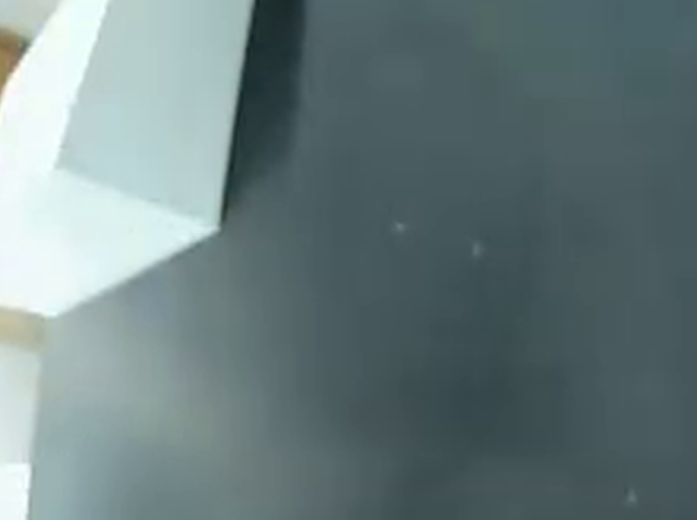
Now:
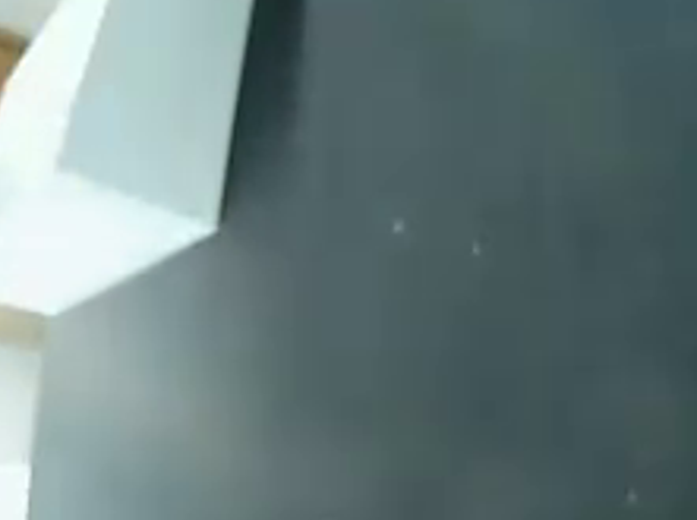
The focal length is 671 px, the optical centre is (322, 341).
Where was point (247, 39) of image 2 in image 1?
[247, 40]
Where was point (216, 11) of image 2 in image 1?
[216, 10]
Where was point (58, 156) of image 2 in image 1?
[58, 156]
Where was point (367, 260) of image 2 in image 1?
[366, 260]
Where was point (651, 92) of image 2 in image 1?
[649, 93]
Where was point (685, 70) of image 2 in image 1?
[684, 71]
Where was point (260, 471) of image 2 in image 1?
[259, 471]
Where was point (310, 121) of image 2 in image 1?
[310, 122]
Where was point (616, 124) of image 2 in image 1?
[615, 125]
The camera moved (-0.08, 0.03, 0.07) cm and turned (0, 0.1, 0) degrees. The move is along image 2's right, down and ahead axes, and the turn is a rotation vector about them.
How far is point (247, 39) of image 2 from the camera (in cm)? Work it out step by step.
Same point in image 1: (247, 40)
Lens distortion: too large to triangulate
Estimated depth ≈ 56.9 cm
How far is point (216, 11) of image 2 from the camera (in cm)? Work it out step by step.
Same point in image 1: (216, 10)
Lens distortion: too large to triangulate
Estimated depth ≈ 55.1 cm
